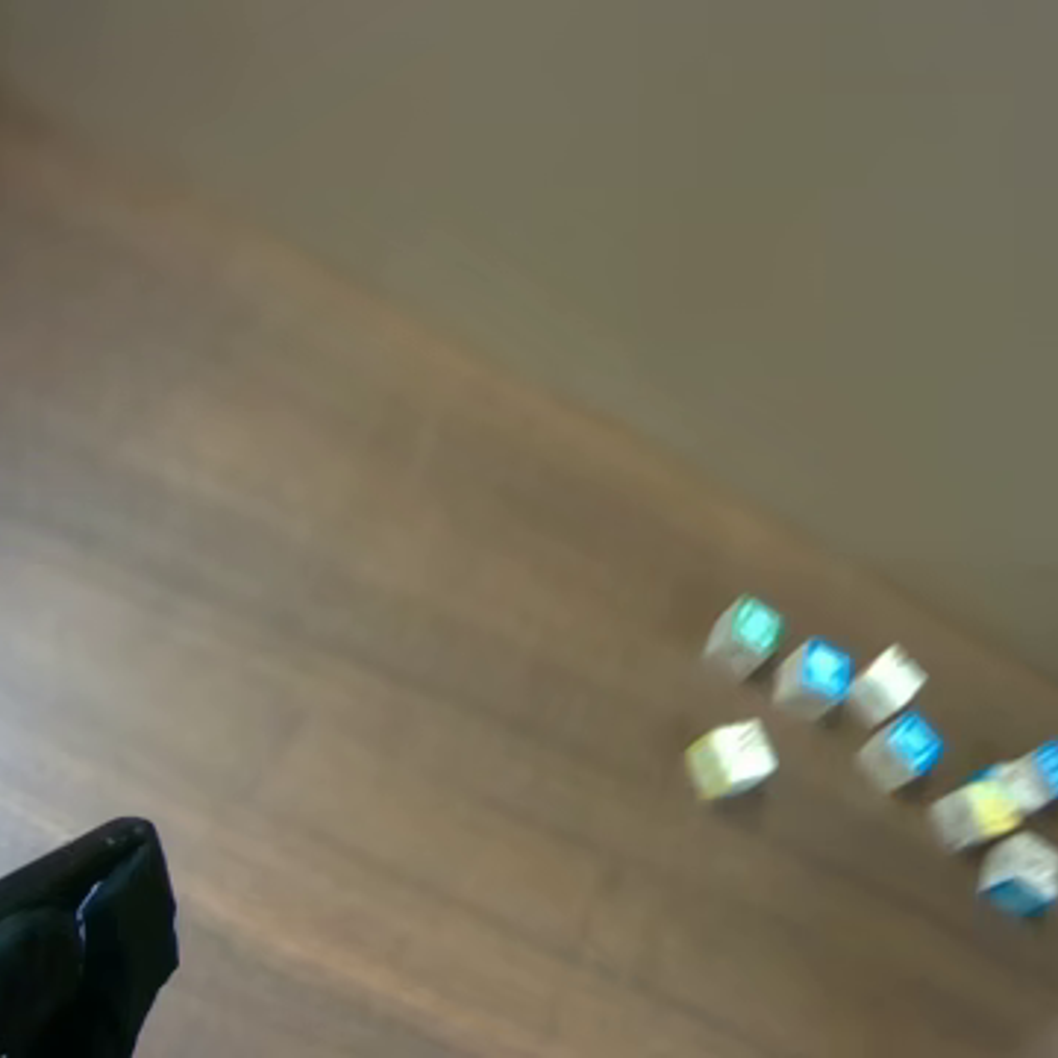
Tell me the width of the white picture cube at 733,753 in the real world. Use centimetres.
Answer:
4.6 cm
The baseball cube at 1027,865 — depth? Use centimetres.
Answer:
54.2 cm
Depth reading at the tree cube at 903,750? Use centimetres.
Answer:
55.4 cm
